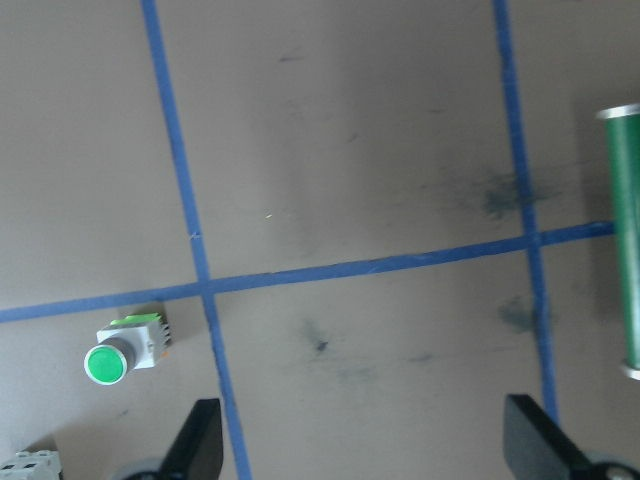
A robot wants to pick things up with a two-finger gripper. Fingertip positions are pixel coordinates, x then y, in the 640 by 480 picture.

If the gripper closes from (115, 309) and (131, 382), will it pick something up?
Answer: Yes

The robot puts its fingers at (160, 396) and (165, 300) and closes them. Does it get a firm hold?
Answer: No

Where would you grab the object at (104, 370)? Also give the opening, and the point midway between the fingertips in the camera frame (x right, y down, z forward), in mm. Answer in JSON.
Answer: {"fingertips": [[111, 293], [136, 397]], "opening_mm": 76, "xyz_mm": [-141, 76, 322]}

